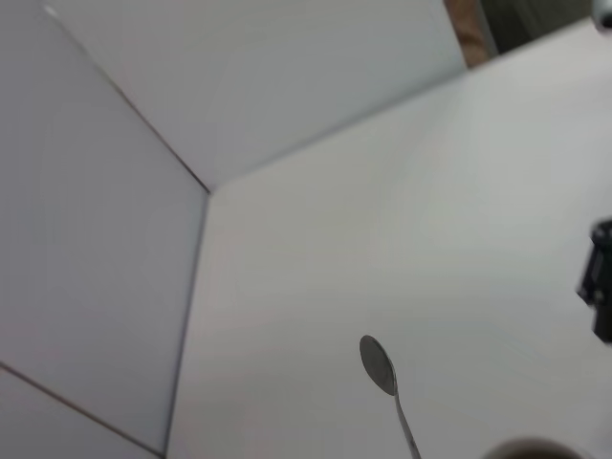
Prompt: From this vantage point, how far off is point (399,56)?
Response: 711 mm.

Prompt: From this vantage point, how far off is point (320,324)?
Response: 583 mm.

Prompt: From this vantage point, how far off is point (375,421)?
Response: 485 mm.

Prompt: From this vantage point, how far off is point (54,378)?
Response: 492 mm.

Prompt: From this vantage point, how far off is point (314,27)?
Response: 677 mm.

Prompt: From this vantage point, how far off is point (210,103)?
Response: 745 mm.

Prompt: Estimate the real-world distance between point (399,56) and point (314,27).
Response: 112 mm.

